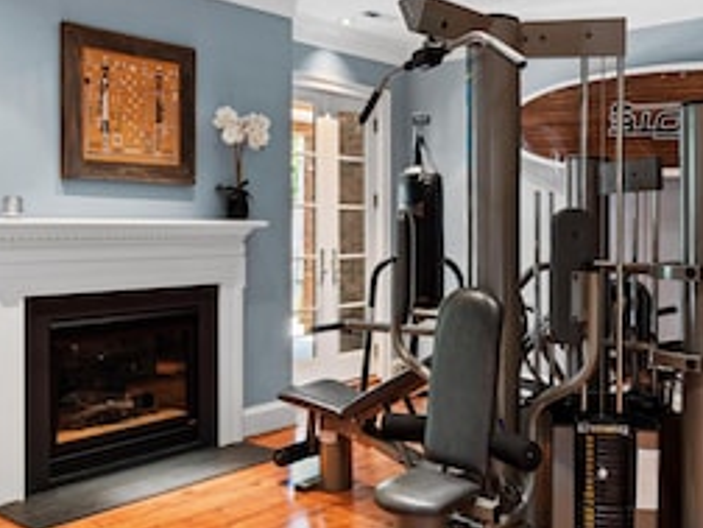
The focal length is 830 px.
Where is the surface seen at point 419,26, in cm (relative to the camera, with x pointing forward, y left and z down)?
(282, -25, -83)

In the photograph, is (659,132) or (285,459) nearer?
(285,459)

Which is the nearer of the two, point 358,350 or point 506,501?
point 506,501

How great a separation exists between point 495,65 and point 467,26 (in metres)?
0.18

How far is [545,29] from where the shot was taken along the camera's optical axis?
10.1 ft

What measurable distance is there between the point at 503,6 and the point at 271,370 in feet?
9.72

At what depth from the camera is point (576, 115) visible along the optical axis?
5482mm

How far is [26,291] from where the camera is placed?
13.7ft

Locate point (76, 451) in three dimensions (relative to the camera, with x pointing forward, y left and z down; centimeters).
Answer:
(449, 140, 96)

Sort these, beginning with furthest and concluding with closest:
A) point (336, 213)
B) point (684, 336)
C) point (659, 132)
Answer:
point (336, 213), point (659, 132), point (684, 336)

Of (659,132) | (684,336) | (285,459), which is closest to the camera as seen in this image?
(684,336)

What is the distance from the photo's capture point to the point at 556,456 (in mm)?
2981

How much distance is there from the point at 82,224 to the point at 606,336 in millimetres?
2653

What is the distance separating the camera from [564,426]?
2.98 meters

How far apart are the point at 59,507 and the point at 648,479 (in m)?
2.73

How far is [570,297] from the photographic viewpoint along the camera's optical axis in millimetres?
2932

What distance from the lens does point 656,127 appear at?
514cm

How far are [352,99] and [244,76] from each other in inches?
64.9

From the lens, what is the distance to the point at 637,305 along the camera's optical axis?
3.25m

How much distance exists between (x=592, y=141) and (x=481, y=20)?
8.83 ft

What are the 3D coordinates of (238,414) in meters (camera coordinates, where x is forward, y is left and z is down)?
(5.10, 0.66, 0.89)

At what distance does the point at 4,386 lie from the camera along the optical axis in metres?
4.15

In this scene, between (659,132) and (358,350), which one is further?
(358,350)
